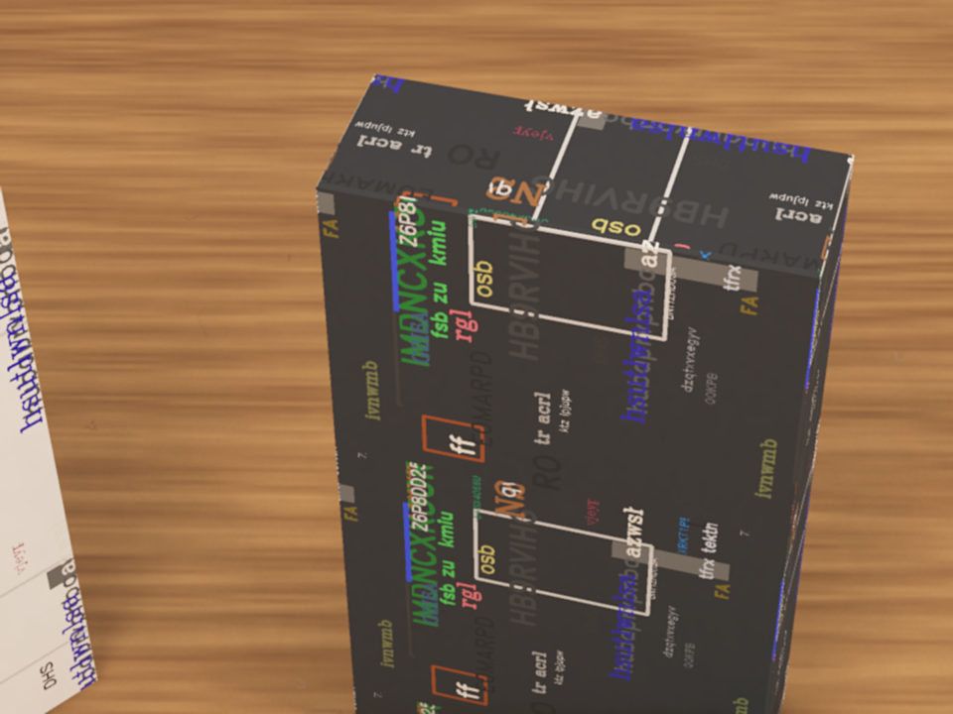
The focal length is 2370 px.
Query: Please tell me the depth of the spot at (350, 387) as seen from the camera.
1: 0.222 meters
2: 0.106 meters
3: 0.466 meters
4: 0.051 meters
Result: 3: 0.466 meters
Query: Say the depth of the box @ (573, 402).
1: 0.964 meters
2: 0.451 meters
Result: 2: 0.451 meters
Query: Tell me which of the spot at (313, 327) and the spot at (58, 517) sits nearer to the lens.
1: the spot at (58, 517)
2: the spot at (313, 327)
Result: 1: the spot at (58, 517)
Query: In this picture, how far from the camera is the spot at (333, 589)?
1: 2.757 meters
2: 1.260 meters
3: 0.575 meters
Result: 3: 0.575 meters
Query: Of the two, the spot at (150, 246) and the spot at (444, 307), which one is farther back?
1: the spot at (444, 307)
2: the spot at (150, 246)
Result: 2: the spot at (150, 246)
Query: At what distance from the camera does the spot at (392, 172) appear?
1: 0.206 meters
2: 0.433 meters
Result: 2: 0.433 meters
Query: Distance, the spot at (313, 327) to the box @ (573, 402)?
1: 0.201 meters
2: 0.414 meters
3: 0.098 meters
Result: 1: 0.201 meters
